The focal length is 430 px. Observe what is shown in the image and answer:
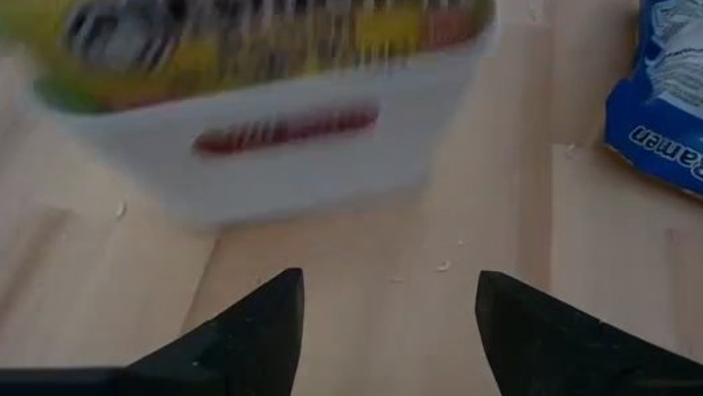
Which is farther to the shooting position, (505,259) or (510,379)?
(505,259)

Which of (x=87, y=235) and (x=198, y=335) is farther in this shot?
(x=87, y=235)

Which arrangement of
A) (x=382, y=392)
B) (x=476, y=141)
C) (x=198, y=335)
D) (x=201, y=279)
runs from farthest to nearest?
(x=476, y=141)
(x=201, y=279)
(x=382, y=392)
(x=198, y=335)

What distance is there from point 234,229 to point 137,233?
0.04m

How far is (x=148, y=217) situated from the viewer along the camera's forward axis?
0.19 meters

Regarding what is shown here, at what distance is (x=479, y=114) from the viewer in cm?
21.5

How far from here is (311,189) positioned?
0.18m

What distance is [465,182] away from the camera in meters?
0.20

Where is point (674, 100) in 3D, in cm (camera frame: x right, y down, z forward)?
(12.9, -3.9, 17.0)

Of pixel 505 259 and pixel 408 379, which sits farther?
pixel 505 259

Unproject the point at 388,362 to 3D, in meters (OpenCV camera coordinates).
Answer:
(0.014, 0.062, 0.159)

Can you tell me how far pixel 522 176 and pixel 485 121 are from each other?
3.4cm

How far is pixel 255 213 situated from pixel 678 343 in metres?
0.17

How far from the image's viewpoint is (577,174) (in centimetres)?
19.6

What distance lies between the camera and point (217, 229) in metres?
0.19

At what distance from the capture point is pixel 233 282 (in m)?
0.18

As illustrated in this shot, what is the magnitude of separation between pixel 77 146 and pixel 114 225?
0.05m

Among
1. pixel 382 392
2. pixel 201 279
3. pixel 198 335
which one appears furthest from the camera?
pixel 201 279

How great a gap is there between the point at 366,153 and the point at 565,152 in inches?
4.13

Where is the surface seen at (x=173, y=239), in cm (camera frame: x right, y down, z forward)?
(-7.7, 1.8, 18.7)

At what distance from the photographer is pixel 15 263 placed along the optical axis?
184 millimetres

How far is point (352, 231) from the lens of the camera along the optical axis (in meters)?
0.19

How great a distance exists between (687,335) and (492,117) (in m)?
0.12
